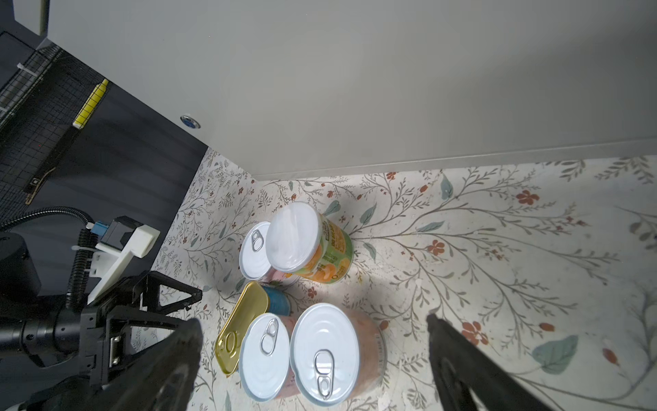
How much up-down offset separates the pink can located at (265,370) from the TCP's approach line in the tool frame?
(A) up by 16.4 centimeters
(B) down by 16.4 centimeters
B
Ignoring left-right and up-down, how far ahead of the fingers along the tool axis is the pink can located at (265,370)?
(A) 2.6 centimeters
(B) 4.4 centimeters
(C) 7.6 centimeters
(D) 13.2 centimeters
C
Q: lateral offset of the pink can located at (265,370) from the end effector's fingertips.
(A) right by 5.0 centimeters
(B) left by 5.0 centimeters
B
